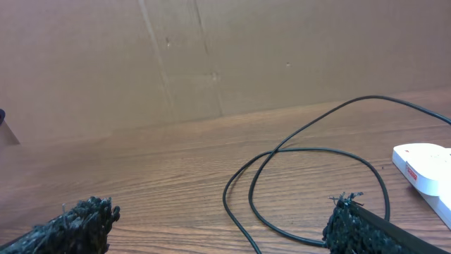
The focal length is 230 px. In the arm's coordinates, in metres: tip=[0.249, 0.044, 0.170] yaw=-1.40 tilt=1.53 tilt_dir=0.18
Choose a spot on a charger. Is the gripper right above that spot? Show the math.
Charger: at (277, 149)
Where the gripper would land: below the image
Gap right in the image ~ 0.064 m
Gap up in the image ~ 0.306 m
Image right, in the arm's axes = (cos(yaw), sin(yaw)) = (cos(-1.40), sin(-1.40)) = (0.170, -0.985)
Image up, in the arm's axes = (-sin(yaw), cos(yaw)) = (0.985, 0.170)
Move = gap right * image right + gap up * image up = 0.064 * (0.170, -0.985) + 0.306 * (0.985, 0.170) = (0.312, -0.011) m
Goal = tip + move = (0.249, 0.044) + (0.312, -0.011) = (0.561, 0.033) m
Length of the move = sqrt(0.312**2 + (-0.011)**2) = 0.312 m
Lined up (within 0.02 m)? 0.312 >= 0.02, so no
